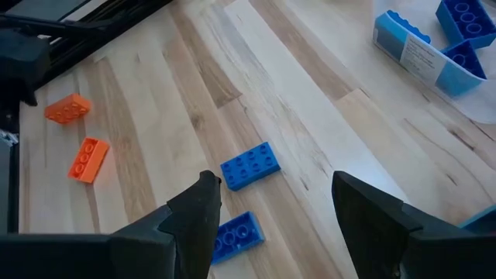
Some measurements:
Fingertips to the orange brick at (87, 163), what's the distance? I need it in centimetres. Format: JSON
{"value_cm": 36.4}
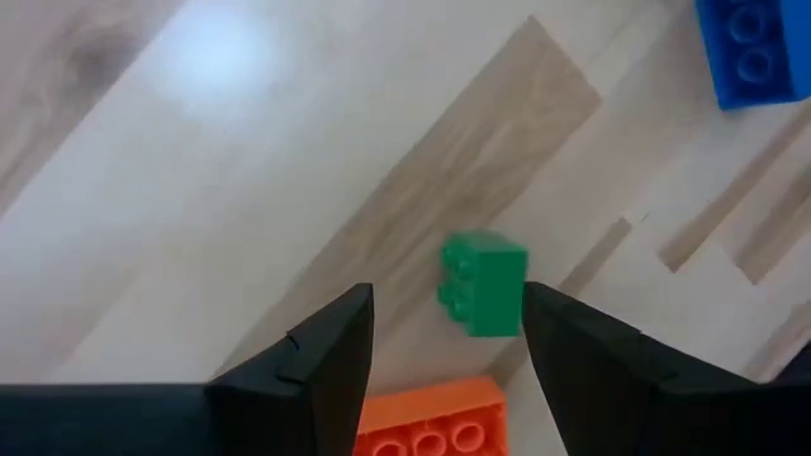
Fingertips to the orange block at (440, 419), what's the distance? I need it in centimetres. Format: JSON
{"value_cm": 7.6}
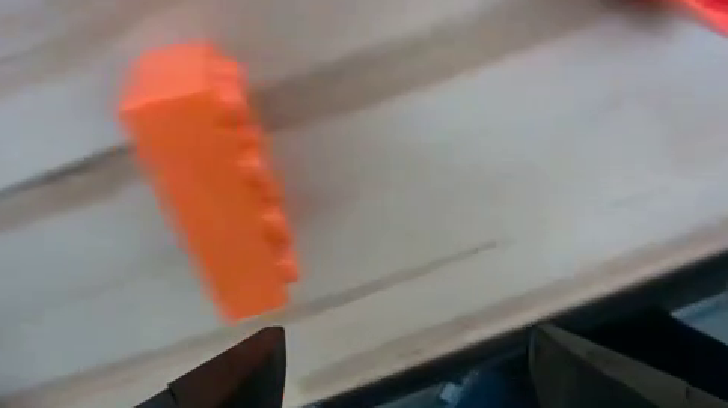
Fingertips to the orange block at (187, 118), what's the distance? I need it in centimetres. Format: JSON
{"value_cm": 6.7}
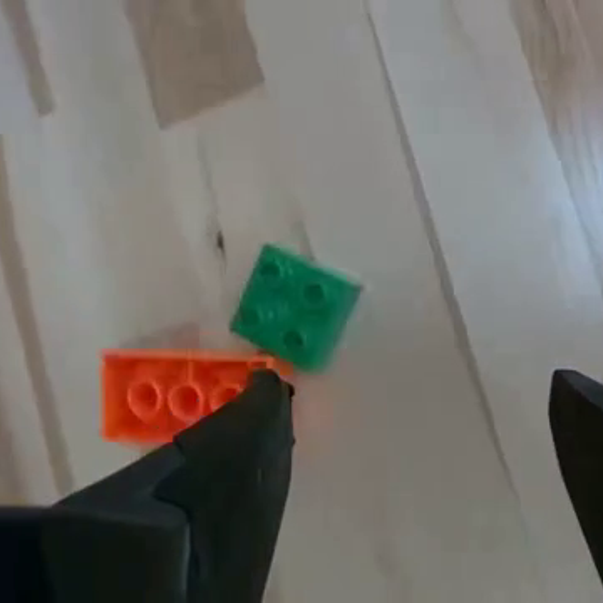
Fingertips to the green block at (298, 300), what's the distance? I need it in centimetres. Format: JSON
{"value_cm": 7.8}
